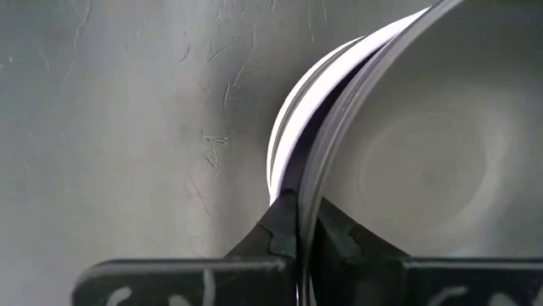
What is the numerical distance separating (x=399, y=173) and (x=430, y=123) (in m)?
0.028

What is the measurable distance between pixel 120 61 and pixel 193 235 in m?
0.144

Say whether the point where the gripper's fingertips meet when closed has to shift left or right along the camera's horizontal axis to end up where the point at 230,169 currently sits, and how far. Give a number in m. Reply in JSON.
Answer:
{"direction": "left", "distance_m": 0.044}

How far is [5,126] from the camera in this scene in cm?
19.1

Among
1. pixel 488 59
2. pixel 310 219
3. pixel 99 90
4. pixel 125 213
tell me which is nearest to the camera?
pixel 310 219

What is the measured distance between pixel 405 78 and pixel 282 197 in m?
0.074

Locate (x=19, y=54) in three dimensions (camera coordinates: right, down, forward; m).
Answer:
(-0.167, -0.066, 0.179)

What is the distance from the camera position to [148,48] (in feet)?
0.612

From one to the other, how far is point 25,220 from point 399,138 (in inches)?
10.74

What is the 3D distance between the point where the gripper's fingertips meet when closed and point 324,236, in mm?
38

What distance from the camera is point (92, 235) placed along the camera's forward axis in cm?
22.2

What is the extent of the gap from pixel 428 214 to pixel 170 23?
0.197 m

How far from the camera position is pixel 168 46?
0.187 m

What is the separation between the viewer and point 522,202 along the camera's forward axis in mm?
142

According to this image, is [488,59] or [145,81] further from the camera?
[145,81]

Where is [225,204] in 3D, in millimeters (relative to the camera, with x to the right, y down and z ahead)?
(-40, 40, 227)

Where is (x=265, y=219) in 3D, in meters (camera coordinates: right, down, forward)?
(-0.002, 0.018, 0.078)

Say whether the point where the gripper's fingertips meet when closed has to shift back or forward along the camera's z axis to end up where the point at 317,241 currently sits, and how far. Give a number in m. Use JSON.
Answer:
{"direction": "back", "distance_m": 0.032}

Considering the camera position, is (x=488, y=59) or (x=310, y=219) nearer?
(x=310, y=219)

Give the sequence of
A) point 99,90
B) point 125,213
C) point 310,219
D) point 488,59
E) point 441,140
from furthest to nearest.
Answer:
point 125,213
point 99,90
point 441,140
point 488,59
point 310,219

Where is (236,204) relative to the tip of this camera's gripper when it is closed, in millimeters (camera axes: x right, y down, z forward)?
(-41, 21, 118)

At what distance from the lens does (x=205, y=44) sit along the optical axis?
19.0cm

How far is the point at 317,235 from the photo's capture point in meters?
0.078

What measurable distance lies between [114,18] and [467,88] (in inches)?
8.23

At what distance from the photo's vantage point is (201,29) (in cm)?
18.7

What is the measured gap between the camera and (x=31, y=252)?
22.0 centimetres

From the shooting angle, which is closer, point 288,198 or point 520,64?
point 288,198
